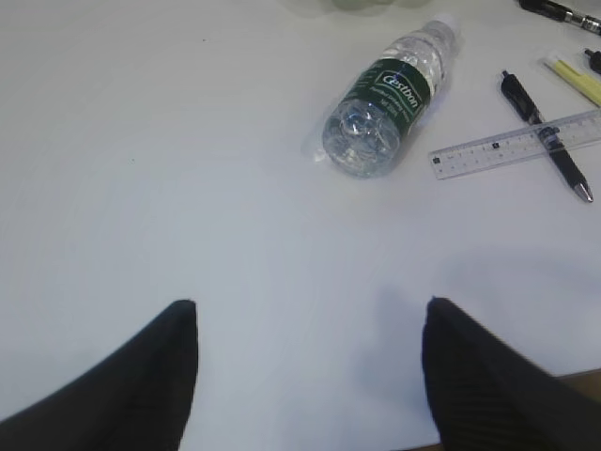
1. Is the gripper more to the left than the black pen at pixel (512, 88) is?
Yes
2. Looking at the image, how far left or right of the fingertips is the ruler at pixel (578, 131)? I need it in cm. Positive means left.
-22.8
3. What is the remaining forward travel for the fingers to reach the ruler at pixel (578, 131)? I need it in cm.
28.8
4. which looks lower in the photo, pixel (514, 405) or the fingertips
Pixel (514, 405)
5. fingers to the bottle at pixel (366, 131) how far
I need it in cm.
25.7
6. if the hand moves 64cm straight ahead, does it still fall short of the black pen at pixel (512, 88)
No
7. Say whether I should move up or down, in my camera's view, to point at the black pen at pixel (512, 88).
up
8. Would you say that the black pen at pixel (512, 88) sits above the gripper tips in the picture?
Yes
